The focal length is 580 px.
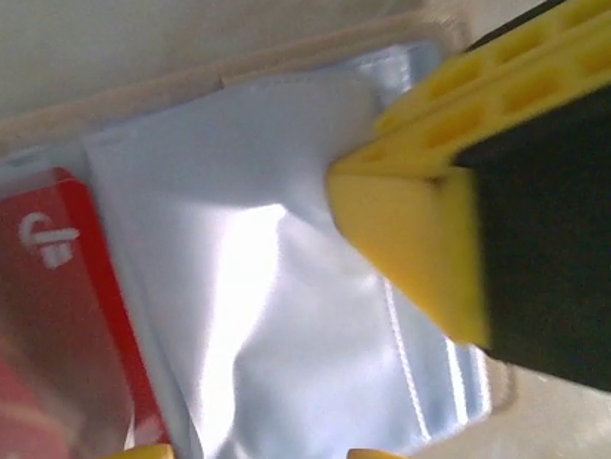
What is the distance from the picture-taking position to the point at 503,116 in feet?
0.28

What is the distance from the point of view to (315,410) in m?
0.13

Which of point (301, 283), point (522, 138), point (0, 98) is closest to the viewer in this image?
point (522, 138)

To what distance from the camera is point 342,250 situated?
128 millimetres

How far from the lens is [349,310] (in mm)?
132

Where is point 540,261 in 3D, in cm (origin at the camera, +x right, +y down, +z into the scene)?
(3.2, 0.5, 8.3)

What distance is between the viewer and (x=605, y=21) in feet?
0.28

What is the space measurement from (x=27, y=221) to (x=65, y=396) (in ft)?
0.12

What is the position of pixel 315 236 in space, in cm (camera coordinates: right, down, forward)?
(0.2, 0.2, 12.4)

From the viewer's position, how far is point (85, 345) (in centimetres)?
11.1

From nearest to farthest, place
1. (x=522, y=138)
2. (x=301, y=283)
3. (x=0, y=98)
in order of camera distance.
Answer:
(x=522, y=138), (x=0, y=98), (x=301, y=283)

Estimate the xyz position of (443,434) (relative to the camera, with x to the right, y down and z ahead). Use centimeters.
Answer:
(3.5, 5.3, 15.1)

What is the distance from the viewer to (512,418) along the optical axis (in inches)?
6.64

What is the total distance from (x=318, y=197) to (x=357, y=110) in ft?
0.07

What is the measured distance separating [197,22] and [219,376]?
7.1 centimetres

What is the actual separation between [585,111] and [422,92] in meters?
0.04

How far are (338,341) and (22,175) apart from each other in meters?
0.07

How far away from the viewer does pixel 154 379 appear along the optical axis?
0.379 feet

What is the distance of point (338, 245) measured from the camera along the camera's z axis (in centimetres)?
12.7

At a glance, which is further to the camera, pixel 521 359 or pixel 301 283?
pixel 301 283

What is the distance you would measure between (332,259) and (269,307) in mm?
17

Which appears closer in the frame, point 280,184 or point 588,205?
point 588,205
